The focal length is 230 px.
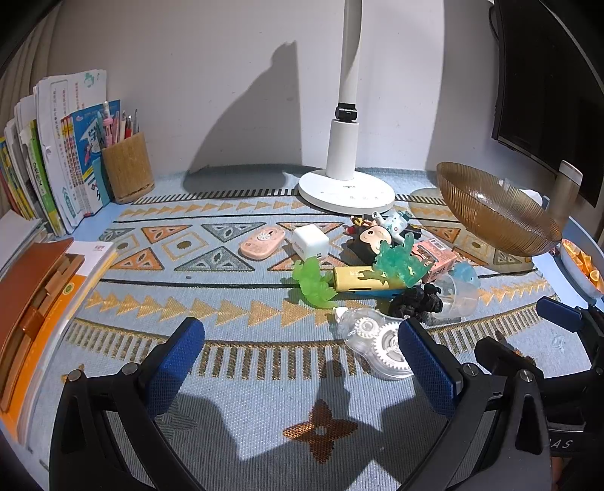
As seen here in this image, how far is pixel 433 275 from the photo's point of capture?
8.12 inches

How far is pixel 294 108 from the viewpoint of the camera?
1.200 ft

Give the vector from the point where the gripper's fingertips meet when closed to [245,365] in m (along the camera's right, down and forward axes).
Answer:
(-0.038, 0.044, 0.015)

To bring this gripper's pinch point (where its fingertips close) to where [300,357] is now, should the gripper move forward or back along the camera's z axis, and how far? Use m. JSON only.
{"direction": "forward", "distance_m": 0.022}

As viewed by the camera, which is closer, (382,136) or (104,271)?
(104,271)

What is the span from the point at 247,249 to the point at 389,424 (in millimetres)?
200

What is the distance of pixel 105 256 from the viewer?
0.679ft

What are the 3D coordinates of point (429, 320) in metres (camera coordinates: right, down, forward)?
(0.115, 0.061, 0.176)

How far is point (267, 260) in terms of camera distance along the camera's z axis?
0.235m

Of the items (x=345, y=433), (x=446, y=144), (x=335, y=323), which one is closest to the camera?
(x=345, y=433)

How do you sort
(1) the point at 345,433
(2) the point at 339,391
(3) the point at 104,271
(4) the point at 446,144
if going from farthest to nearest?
(4) the point at 446,144 → (3) the point at 104,271 → (2) the point at 339,391 → (1) the point at 345,433

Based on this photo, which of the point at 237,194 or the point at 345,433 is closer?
the point at 345,433

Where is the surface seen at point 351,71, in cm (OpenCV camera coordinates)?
(7.9, -27.3, 26.6)

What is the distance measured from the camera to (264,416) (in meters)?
0.117

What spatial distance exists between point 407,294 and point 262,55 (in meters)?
0.430

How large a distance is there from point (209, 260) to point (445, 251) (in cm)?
25.8

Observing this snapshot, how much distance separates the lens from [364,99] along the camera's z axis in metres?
0.352

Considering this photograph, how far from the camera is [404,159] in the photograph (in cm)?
42.5

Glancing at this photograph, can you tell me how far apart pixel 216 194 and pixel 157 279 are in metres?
0.197

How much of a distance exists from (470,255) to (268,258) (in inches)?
10.37

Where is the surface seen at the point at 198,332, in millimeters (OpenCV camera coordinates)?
(-49, 39, 100)

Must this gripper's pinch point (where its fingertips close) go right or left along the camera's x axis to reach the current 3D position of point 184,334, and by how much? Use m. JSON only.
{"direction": "left", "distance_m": 0.050}

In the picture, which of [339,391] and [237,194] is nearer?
[339,391]

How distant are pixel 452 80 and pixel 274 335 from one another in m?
0.553

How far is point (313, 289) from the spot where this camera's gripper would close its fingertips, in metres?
0.055

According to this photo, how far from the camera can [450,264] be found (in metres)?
0.219

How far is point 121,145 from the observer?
0.287m
